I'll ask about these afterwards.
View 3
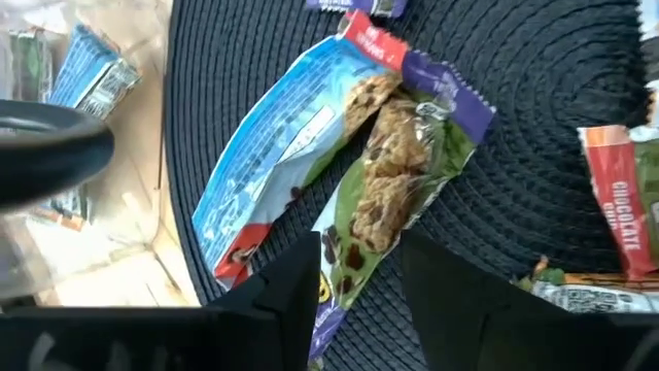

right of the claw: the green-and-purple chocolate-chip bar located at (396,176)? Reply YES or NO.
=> YES
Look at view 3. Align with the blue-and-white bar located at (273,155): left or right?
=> Left
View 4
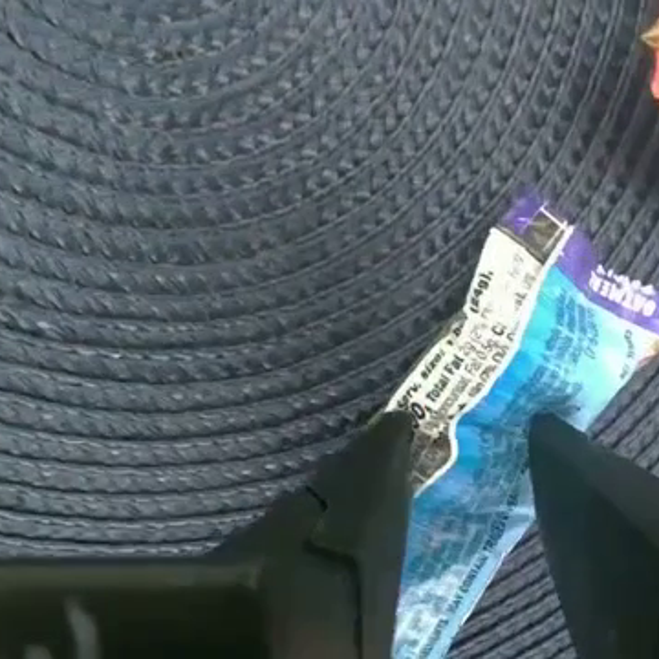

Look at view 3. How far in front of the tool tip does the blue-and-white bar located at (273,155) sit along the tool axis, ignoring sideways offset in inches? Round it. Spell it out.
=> One inch
